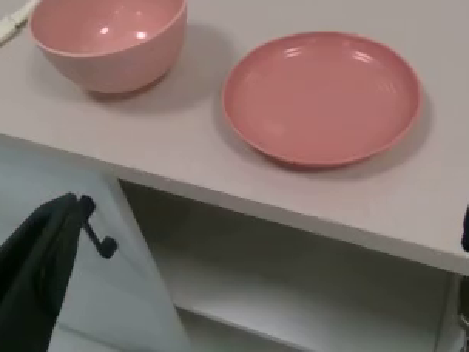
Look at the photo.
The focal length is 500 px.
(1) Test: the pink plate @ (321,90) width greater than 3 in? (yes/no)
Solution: yes
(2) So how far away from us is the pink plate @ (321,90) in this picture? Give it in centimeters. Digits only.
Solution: 46
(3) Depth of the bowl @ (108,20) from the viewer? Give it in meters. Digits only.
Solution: 0.50
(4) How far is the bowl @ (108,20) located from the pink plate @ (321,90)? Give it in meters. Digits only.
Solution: 0.23
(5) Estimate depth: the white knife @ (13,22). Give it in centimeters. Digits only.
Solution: 56
